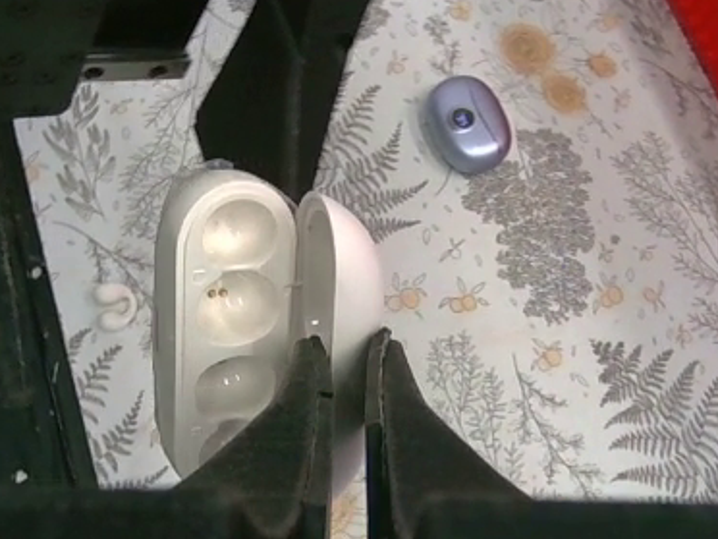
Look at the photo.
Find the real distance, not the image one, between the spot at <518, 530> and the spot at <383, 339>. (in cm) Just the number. 10.9
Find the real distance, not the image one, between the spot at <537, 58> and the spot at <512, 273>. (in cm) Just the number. 15.7
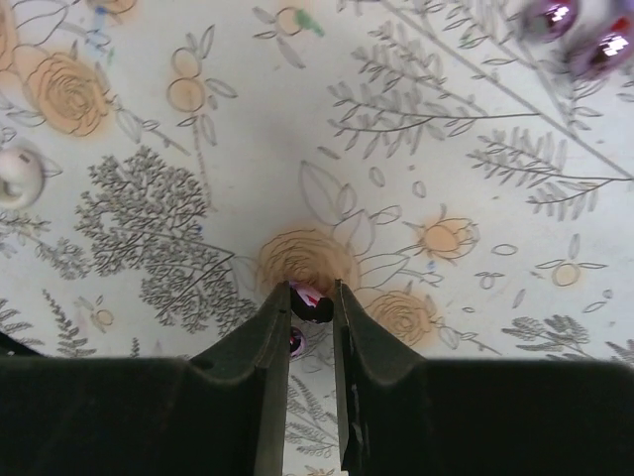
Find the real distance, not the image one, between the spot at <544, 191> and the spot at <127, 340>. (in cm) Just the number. 17.8
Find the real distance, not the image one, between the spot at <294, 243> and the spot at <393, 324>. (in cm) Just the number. 5.2
